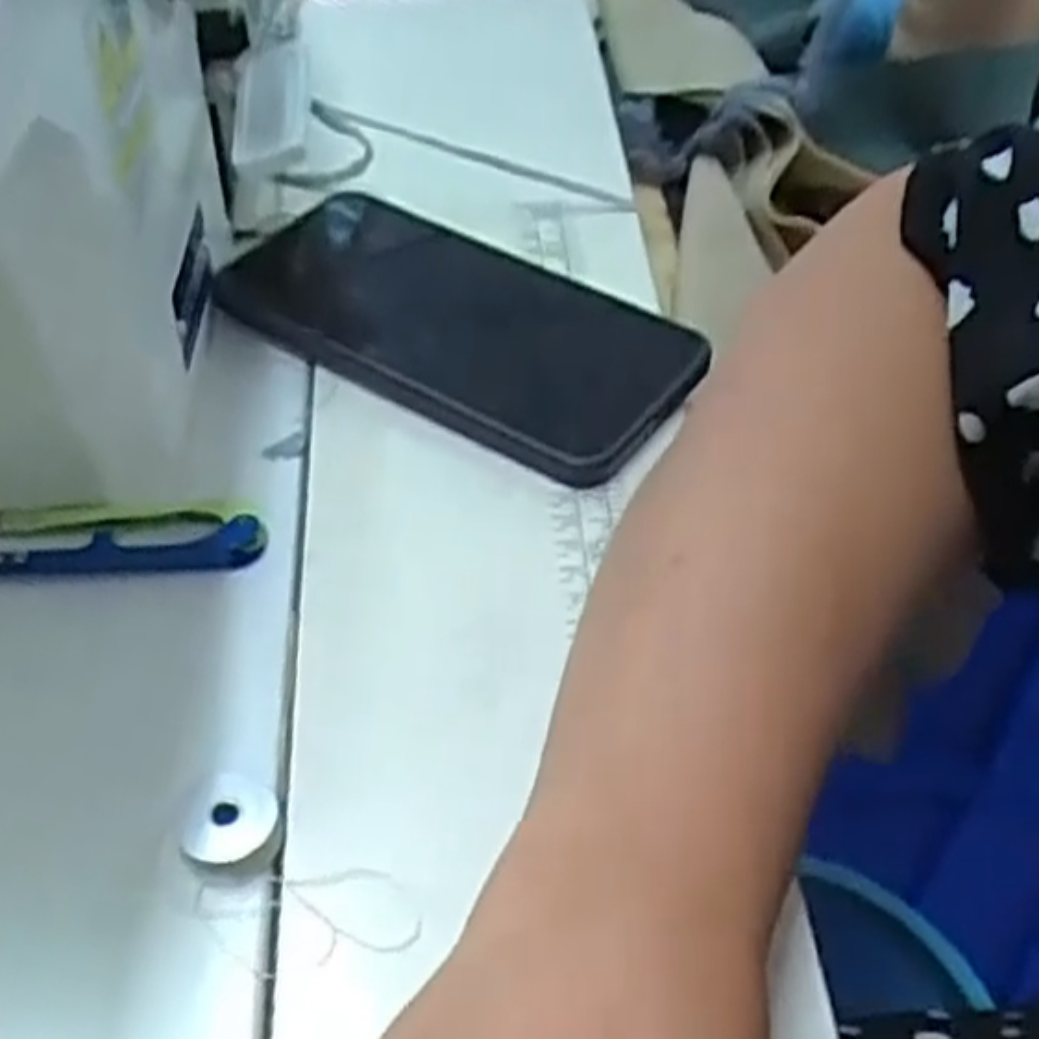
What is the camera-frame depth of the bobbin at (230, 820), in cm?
30.2
